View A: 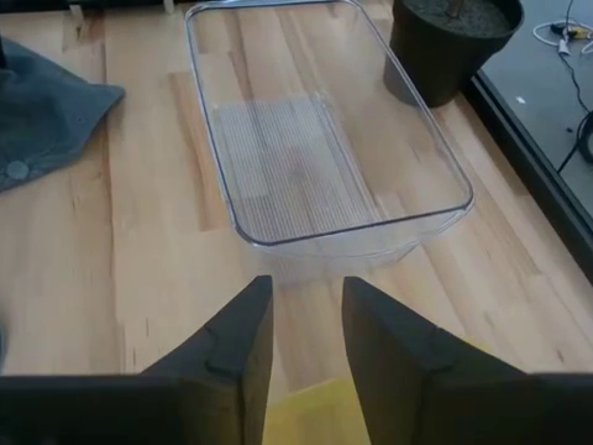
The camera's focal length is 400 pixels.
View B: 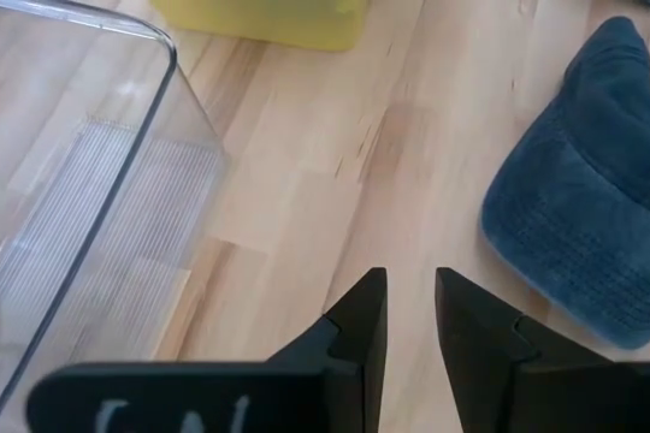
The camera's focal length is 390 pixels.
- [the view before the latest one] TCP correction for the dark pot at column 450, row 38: Right 143 millimeters; up 86 millimeters
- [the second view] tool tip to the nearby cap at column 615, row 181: 181 millimeters
